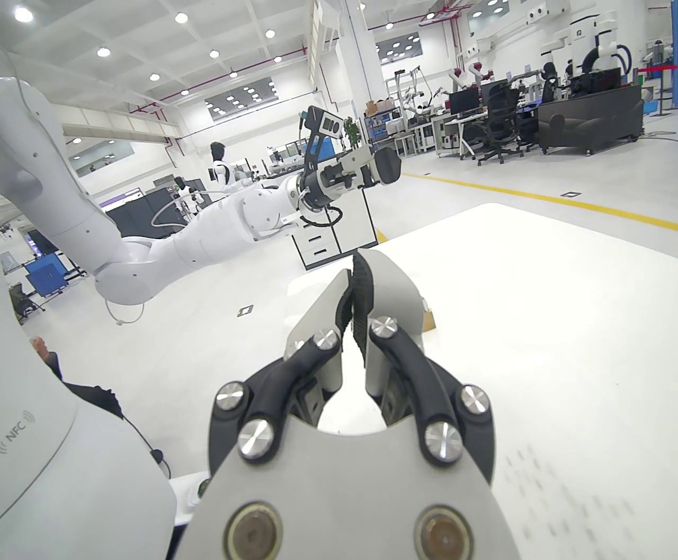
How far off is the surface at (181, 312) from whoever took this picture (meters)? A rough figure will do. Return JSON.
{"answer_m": 2.7}
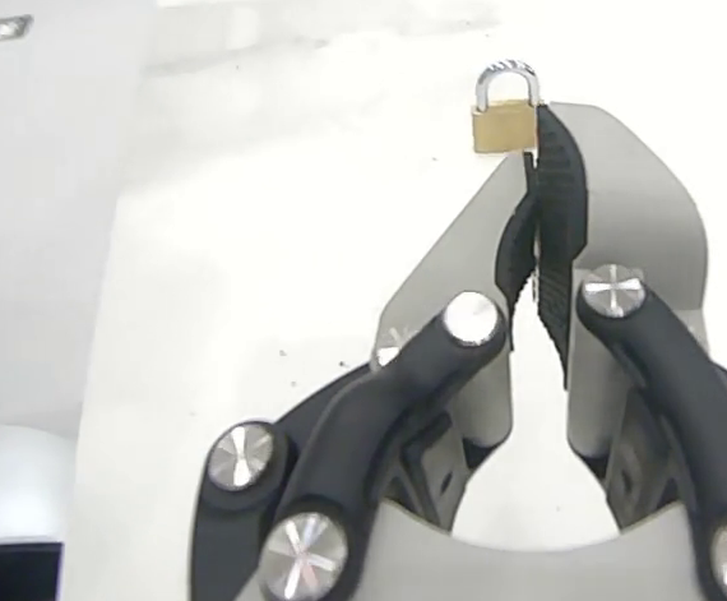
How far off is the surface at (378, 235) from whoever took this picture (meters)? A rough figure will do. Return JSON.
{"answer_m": 0.3}
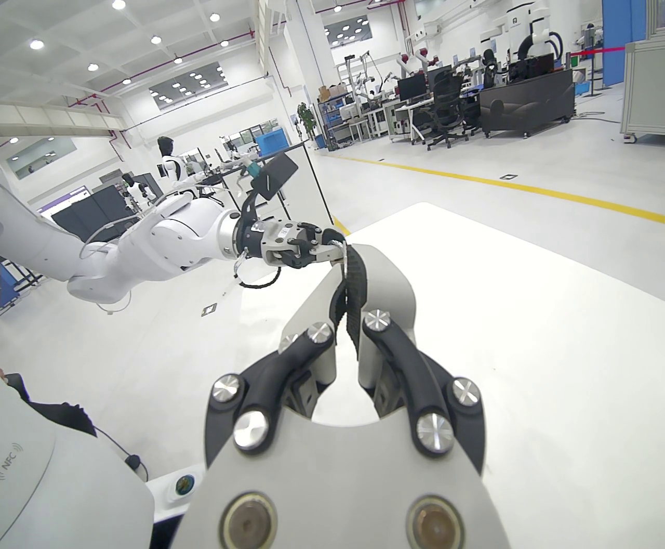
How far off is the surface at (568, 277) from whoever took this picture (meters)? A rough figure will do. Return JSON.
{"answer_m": 0.4}
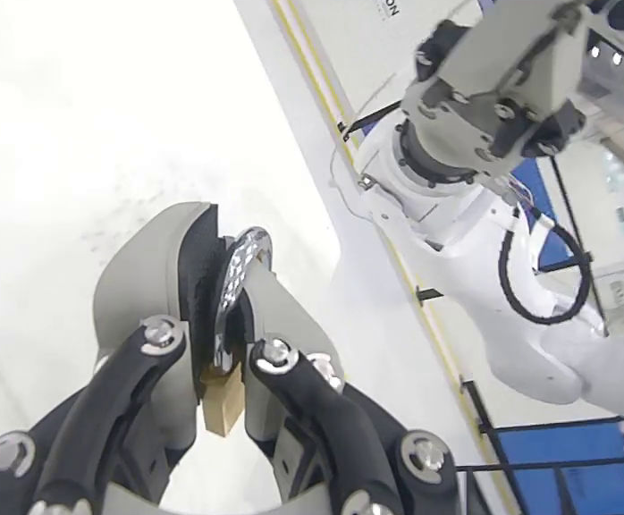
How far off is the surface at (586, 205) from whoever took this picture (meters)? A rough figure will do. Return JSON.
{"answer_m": 5.5}
